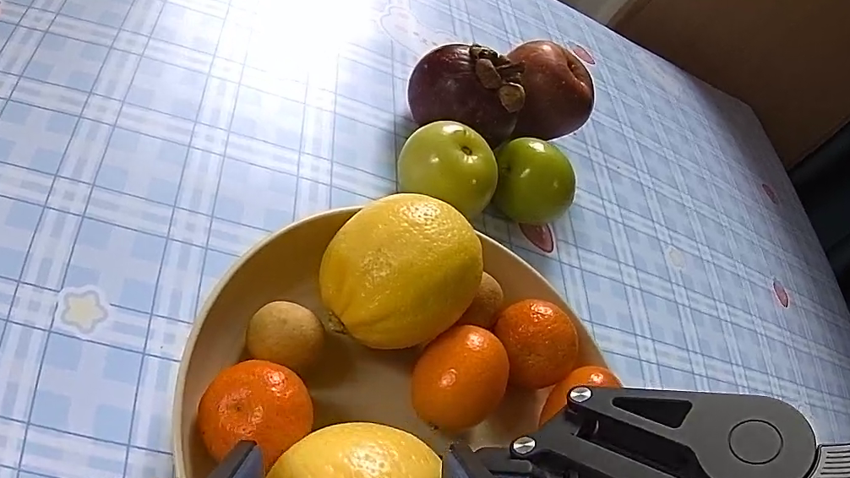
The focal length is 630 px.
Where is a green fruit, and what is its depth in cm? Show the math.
Location: (535, 186)
Edges: (532, 223), (537, 139)
Span in pixels = √((537 − 532)² + (223 − 139)²) = 84 px
Actual span ≈ 4.3 cm
Distance from the camera = focal length × actual span / span in pixels = 630 × 4.3 / 84 = 32.2 cm
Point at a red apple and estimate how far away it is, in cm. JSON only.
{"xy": [558, 87], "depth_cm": 33.1}
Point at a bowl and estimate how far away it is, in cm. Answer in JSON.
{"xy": [352, 381], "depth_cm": 23.9}
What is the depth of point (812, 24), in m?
0.56
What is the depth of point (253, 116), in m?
0.29
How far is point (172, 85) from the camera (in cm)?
27.7
